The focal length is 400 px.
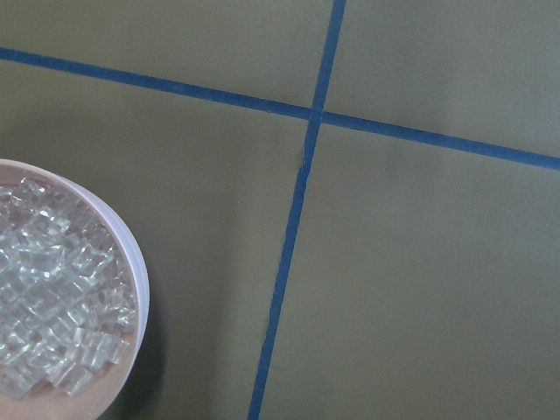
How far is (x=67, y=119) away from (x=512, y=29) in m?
0.387

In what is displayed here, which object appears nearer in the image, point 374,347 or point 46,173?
point 46,173

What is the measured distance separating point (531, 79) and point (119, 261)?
1.204ft

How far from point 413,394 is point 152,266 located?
0.259 m

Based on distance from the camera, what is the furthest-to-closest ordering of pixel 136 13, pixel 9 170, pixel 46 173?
pixel 136 13 → pixel 9 170 → pixel 46 173

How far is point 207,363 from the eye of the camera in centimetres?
36.6

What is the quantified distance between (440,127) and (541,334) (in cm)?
20.2

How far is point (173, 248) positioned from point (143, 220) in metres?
0.037

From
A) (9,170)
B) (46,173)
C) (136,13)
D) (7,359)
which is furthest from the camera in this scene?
(136,13)

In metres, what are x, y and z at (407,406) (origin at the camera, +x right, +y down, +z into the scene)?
(0.113, 0.177, 0.362)

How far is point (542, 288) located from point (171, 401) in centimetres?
34.5

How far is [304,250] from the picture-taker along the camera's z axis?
0.356 metres

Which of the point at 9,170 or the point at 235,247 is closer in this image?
the point at 9,170

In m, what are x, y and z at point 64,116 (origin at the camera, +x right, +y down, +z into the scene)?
(-0.190, -0.081, 0.355)

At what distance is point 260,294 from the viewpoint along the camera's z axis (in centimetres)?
36.0

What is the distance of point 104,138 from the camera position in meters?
0.355

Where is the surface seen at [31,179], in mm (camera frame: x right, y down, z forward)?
(-190, -22, 307)

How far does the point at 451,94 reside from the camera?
342mm

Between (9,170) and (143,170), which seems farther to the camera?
(143,170)

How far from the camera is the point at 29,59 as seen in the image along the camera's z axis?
0.352 metres

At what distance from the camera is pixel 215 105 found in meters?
0.350

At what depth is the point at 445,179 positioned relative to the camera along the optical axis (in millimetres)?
347

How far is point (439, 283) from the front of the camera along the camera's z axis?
13.92 inches
